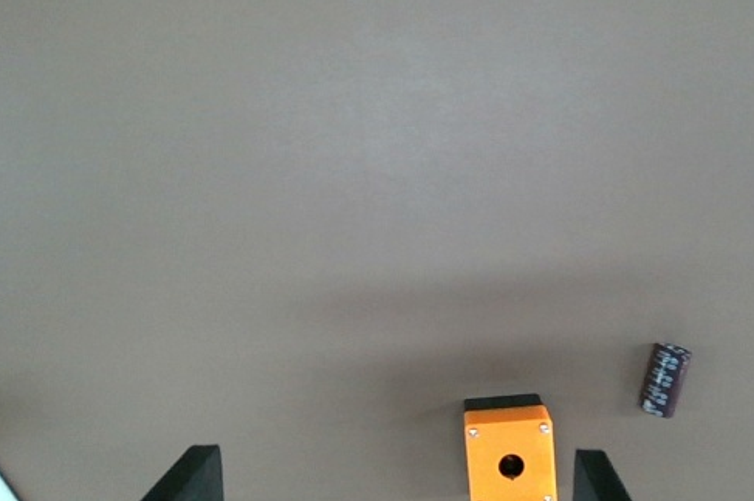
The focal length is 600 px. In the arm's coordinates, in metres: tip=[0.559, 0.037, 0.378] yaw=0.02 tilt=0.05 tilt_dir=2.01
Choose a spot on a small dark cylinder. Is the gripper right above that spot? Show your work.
Small dark cylinder: at (664, 378)
Spot straight below the gripper: (436, 281)
Offset right in the image ≈ 0.202 m
Offset up in the image ≈ -0.087 m
Image right, in the arm's axes = (cos(yaw), sin(yaw)) = (cos(0.02), sin(0.02)) = (1.000, 0.020)
Image up, in the arm's axes = (-sin(yaw), cos(yaw)) = (-0.020, 1.000)
Move = offset right × image right + offset up × image up = 0.202 × (1.000, 0.020) + (-0.087) × (-0.020, 1.000) = (0.204, -0.083) m
Target = tip + move = (0.559, 0.037) + (0.204, -0.083) = (0.763, -0.046) m
Distance to move = √(0.204² + (-0.083)²) = 0.220 m
Lined up (within 0.02 m)? 0.220 ≥ 0.02, so no
